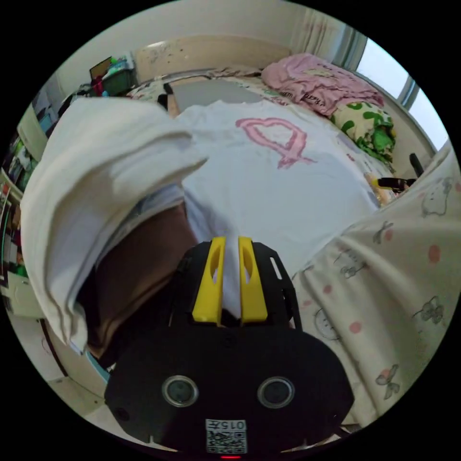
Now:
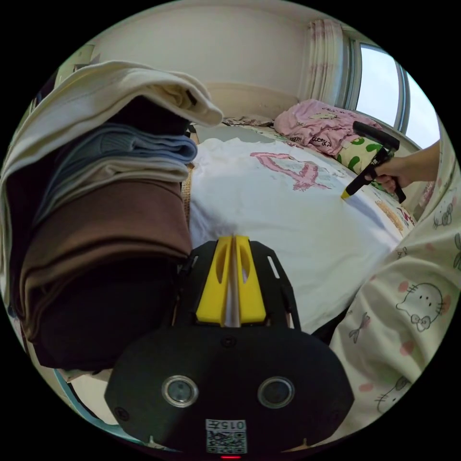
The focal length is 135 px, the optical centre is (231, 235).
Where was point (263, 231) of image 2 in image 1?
[254, 221]
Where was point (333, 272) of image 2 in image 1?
[312, 254]
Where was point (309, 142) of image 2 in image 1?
[301, 99]
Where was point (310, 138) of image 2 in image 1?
[303, 95]
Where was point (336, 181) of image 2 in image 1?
[324, 152]
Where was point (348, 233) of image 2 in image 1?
[331, 215]
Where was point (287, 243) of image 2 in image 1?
[275, 232]
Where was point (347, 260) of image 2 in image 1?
[325, 243]
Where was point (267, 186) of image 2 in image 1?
[256, 166]
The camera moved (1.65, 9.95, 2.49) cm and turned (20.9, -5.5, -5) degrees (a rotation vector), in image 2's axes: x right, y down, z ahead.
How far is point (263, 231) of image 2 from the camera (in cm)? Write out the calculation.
In image 1: (254, 221)
Lens distortion: small
Without the rotation = (254, 221) rotated by (-20.9, 5.5, 5) degrees = (268, 274)
Parallax in y = 274 - 231 = 43 px
Pixels from centre = 274 - 235 = 39 px
Depth = (focal length * move down - pixels from centre * move ahead) / parallax = (135 * 9.95 - 39 * 2.49) / 43 = (1343.25 - 97.11) / 43 = 1246.14 / 43 = 29.0 cm
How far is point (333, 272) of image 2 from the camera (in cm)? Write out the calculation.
In image 1: (312, 254)
Lens distortion: too large to triangulate
Depth ~ 23.2 cm
